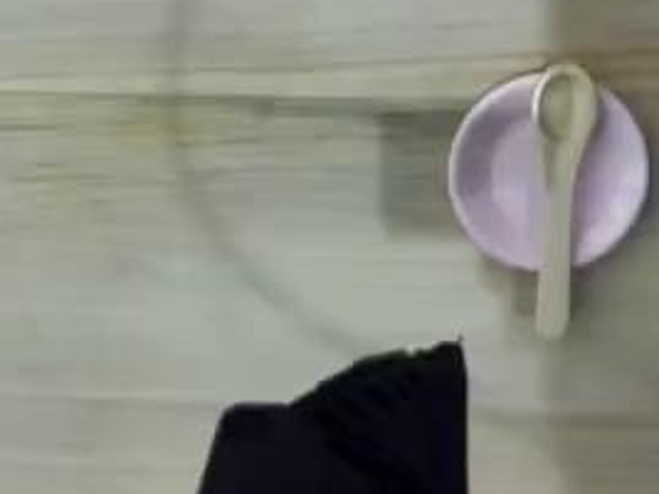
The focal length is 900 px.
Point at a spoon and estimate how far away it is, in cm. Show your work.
Location: (566, 92)
Endpoints: (565, 65), (565, 327)
Span in the image = 327 − 65 = 262 px
Physical span ≈ 10.3 cm
Distance = focal length × physical span ÷ span in the image = 900 × 10.3 ÷ 262 = 35.4 cm
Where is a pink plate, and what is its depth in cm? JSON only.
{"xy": [497, 184], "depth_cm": 36.5}
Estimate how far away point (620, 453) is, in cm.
40.7
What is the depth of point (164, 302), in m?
0.392
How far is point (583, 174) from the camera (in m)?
0.358
